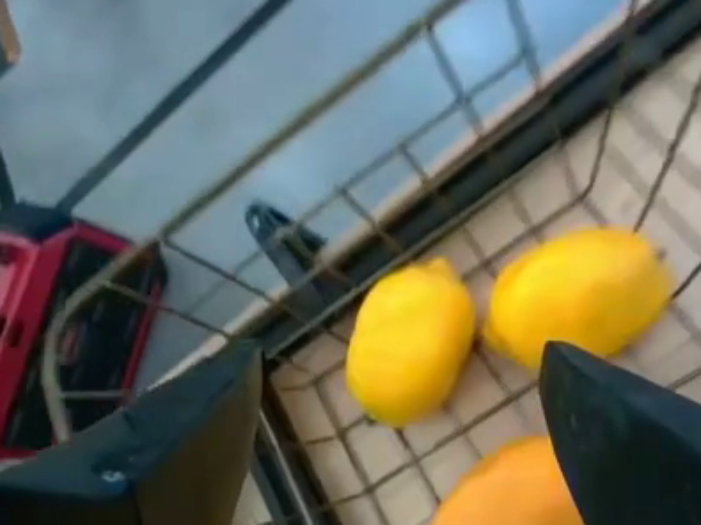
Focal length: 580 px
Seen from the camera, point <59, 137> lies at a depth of 1.9 meters.
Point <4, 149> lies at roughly 2.0 meters from the camera.
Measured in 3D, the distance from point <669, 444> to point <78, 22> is 2.4 meters.
